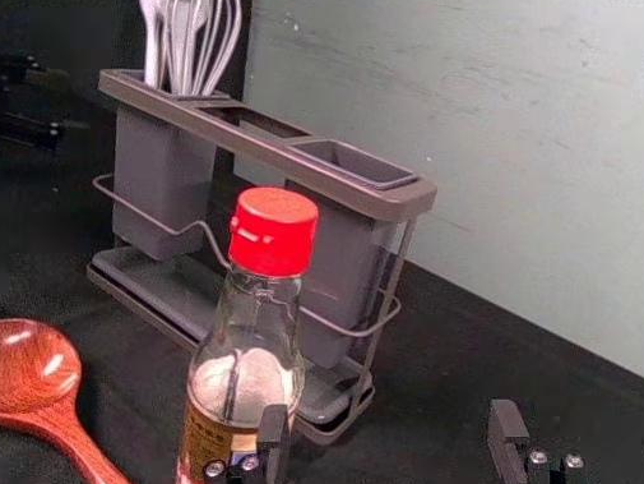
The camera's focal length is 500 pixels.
Point (x=633, y=277) from the bottle at pixel (x=244, y=367), distance? Tell me briefly. 70.4 cm
Who's farther from the camera here, the bottle at pixel (x=244, y=367) or point (x=13, y=179)? Tell me briefly. Point (x=13, y=179) is deeper.
From the camera's point of view, is point (x=633, y=277) or point (x=95, y=309) farther away? Tell me briefly. The more distant is point (x=633, y=277).
By what amount is point (x=527, y=18) deeper than point (x=246, y=362)? Tell me briefly. Approximately 50.6 cm.
How much distance separates the camera from point (x=70, y=46)? Tell me briefly. I'd estimate 83.8 cm.
How far does point (x=95, y=309) sit from point (x=70, y=46)? Tell me briefly. About 64.2 cm.
Estimate the distance that separates point (x=314, y=55) and point (x=13, y=179). Tell me briefly. Estimated: 55.8 cm.
